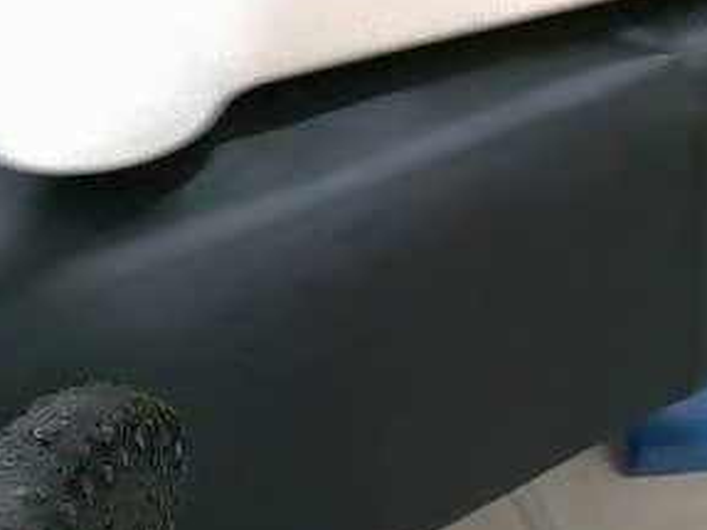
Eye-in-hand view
Estimate depth: the surface at (48, 474).
1: 1.5 inches 2: 3.0 inches 3: 5.7 inches 4: 11.0 inches
2
Estimate, in the real 3D scene, the distance from the surface at (48, 474) to the surface at (506, 237).
1: 3.6 inches 2: 7.0 inches
2
What's the range from the camera to the surface at (449, 373)?
1: 2.5 inches 2: 9.8 inches 3: 4.9 inches 4: 1.2 inches
2
Given the surface at (99, 499) and the surface at (296, 43), return the one farther from the camera.
1: the surface at (99, 499) 2: the surface at (296, 43)
2
What's the distance from my viewpoint to the surface at (617, 272)?
1: 6.1 inches 2: 10.5 inches
2
